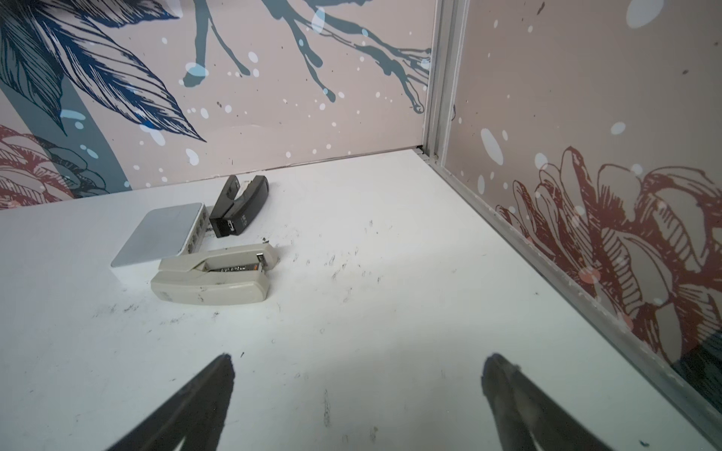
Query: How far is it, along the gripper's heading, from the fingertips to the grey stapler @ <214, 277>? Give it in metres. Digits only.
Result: 0.117
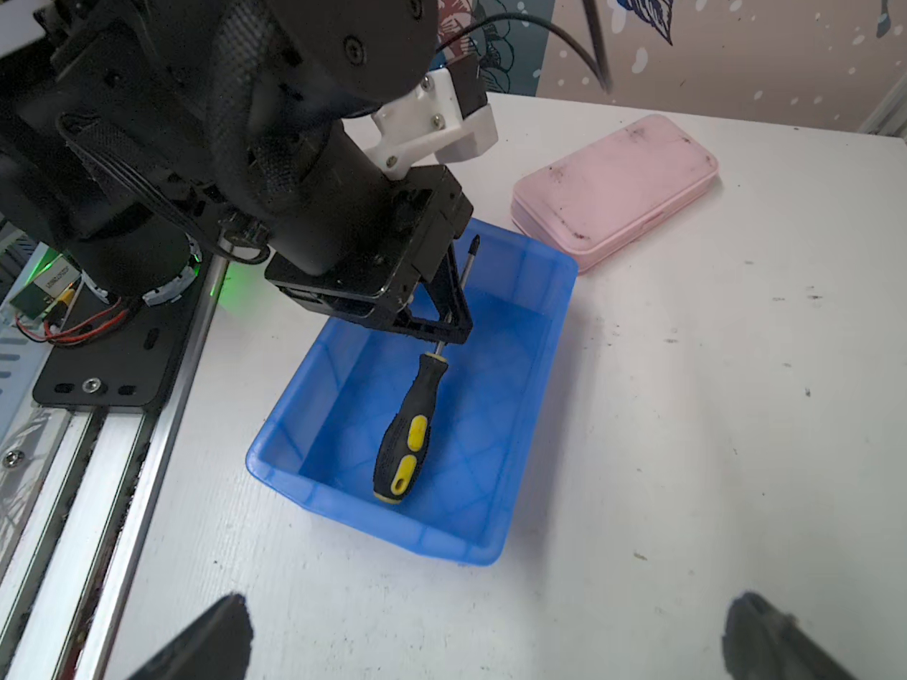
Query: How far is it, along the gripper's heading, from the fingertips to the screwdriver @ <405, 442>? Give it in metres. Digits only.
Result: 0.166
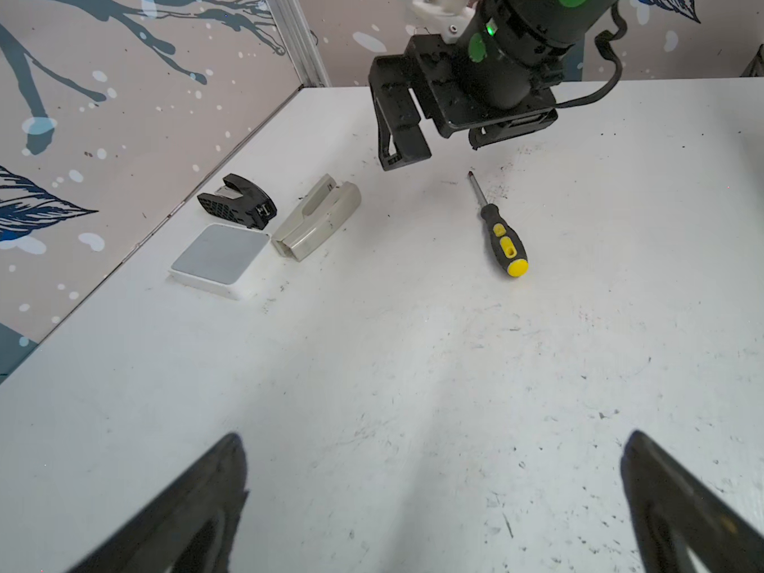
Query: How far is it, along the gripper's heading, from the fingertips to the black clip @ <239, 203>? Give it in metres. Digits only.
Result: 0.353
